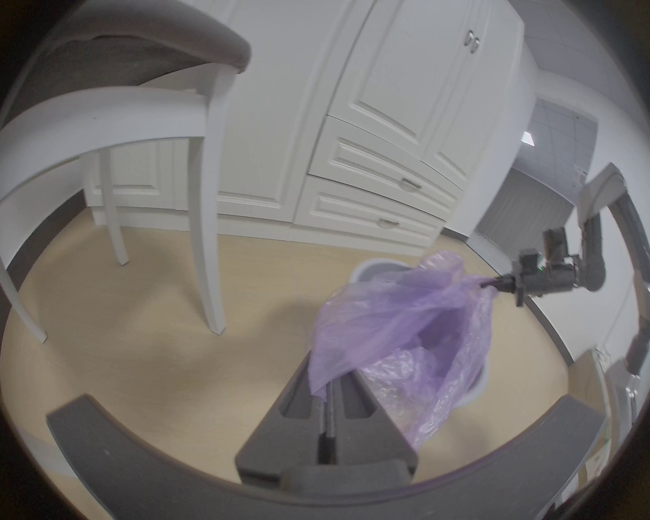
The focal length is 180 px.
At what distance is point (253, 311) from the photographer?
15.22 inches

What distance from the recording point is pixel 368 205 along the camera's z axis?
637mm

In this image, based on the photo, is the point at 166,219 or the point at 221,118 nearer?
the point at 221,118

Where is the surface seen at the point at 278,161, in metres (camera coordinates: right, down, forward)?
(-0.134, -0.285, 0.455)

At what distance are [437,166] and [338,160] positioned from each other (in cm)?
43.5

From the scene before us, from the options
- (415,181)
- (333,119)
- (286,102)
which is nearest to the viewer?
(286,102)

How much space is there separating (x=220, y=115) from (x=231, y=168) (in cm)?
37.6

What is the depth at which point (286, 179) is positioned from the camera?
49.9cm

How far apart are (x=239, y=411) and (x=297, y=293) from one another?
12.36 inches

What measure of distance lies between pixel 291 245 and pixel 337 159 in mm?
338

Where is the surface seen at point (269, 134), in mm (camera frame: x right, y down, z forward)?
(-150, -341, 399)

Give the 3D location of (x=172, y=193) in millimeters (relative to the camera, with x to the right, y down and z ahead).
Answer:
(-464, -203, 407)

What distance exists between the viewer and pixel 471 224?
5.961 feet

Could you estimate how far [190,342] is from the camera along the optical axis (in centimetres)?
27.6

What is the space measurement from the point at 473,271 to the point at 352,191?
1.352 meters

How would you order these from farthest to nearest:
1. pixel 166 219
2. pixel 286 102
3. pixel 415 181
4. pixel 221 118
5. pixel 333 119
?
pixel 415 181 > pixel 166 219 > pixel 333 119 > pixel 286 102 > pixel 221 118

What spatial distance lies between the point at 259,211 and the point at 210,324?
0.377m

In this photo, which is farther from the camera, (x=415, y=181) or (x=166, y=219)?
(x=415, y=181)

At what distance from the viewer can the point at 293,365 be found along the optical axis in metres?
0.321

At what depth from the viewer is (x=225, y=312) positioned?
1.178 feet

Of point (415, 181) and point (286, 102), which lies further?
point (415, 181)

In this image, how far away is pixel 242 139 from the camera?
1.270 feet

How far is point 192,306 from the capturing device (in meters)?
0.335
